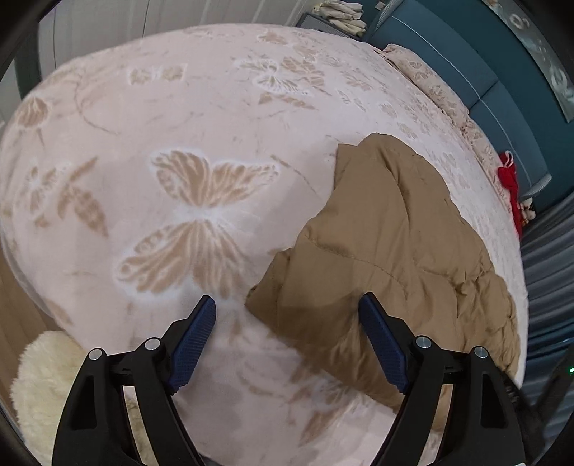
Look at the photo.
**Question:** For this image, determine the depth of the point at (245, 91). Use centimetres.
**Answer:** In camera coordinates, the point at (245, 91) has a depth of 20.2 cm.

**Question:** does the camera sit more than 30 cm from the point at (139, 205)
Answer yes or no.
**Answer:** no

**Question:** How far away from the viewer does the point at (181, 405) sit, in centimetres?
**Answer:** The camera is separated from the point at (181, 405) by 8.5 cm.

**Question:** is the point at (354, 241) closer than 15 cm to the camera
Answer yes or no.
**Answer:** yes

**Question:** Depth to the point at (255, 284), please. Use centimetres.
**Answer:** The z-distance from the camera to the point at (255, 284) is 13.0 cm.

